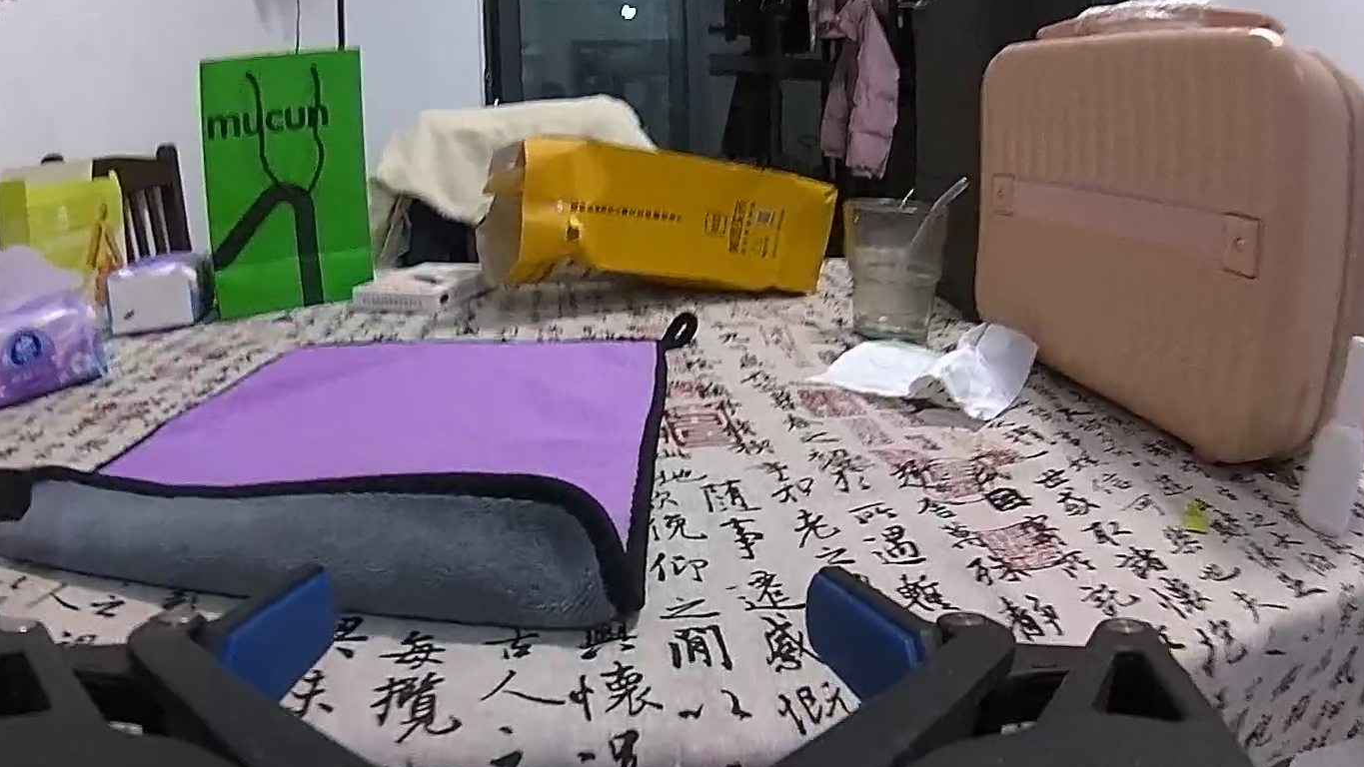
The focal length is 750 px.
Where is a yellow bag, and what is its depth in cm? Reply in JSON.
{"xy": [665, 216], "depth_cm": 63.8}
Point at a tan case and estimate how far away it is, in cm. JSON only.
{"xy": [1175, 229], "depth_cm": 29.6}
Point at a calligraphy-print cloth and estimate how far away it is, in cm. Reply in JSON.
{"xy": [1059, 517], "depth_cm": 27.3}
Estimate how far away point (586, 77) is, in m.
2.181
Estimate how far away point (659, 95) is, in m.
2.196
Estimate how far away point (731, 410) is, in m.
0.409
